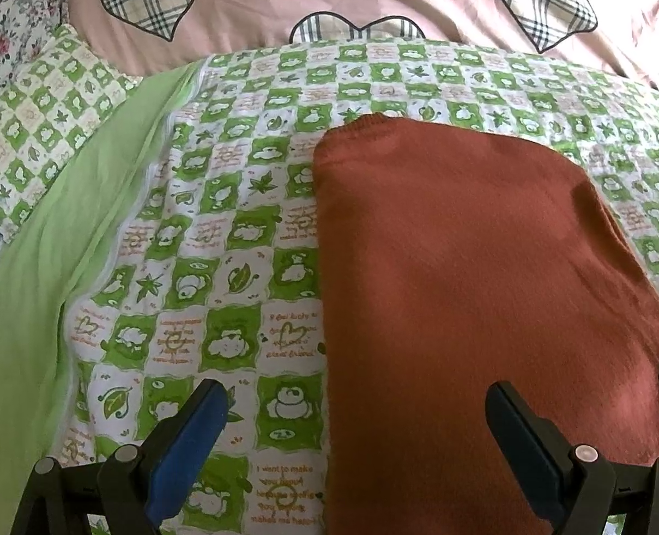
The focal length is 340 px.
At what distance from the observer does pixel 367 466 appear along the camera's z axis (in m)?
0.119

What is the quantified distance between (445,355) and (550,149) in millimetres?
216

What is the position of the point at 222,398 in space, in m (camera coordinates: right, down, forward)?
(-0.037, 0.044, 0.105)

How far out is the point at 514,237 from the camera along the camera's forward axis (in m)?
0.184

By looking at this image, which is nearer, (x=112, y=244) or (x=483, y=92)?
(x=112, y=244)

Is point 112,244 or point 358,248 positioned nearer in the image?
point 358,248

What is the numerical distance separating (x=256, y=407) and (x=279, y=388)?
0.017 m

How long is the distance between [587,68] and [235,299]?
1.996 ft

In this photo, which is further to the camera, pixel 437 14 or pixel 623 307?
pixel 437 14

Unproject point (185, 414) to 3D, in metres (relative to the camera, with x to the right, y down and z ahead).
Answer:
(-0.043, 0.042, 0.085)

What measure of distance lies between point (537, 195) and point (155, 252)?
0.303 meters

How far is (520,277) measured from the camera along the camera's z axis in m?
0.166

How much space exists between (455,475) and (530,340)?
76mm

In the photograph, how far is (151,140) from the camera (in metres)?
0.349

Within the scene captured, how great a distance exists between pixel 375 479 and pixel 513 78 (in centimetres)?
47.5

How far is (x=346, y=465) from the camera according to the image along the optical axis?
12.2 centimetres

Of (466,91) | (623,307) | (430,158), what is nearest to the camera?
(623,307)

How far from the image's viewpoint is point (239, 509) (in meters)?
0.136

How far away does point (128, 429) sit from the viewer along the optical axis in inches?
6.44

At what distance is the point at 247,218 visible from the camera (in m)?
0.266

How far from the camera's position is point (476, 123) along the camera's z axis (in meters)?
0.306

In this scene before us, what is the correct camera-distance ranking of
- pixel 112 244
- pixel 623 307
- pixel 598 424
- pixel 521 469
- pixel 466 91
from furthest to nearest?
pixel 466 91
pixel 112 244
pixel 623 307
pixel 598 424
pixel 521 469

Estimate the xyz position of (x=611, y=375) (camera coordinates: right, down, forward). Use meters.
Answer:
(0.146, 0.054, 0.122)
